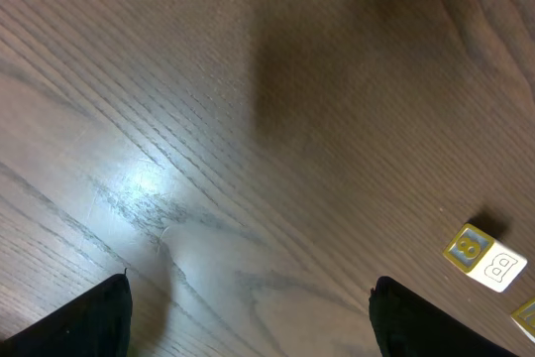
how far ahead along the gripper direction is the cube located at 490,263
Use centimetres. About 9.4 centimetres.
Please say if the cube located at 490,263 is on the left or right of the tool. Going by the photo, right.
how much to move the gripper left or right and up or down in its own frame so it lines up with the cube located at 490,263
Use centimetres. It's 15.8 centimetres to the right and 7.0 centimetres down in the gripper's frame.
